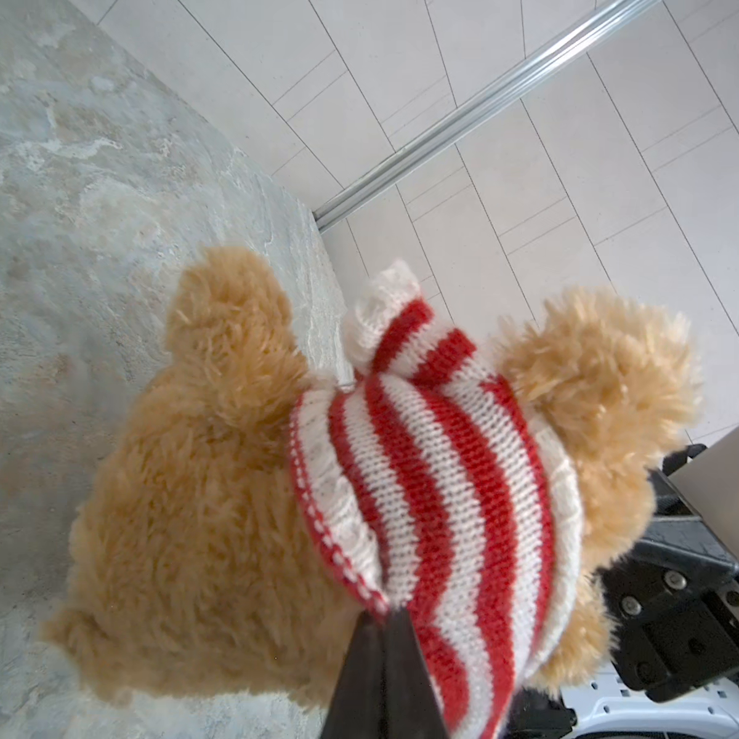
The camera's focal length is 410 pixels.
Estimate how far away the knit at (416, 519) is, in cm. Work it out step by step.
Actual size ≈ 5.5 cm
Edge pixels: (338, 577), (548, 424)
Apparent size = sqrt((548 - 338)^2 + (577 - 424)^2) = 260 px
Distance = focal length * actual size / apparent size = 410 * 5.5 / 260 = 8.7 cm
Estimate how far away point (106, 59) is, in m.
0.431
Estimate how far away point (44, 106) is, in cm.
33.1
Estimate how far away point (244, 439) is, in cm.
11.8
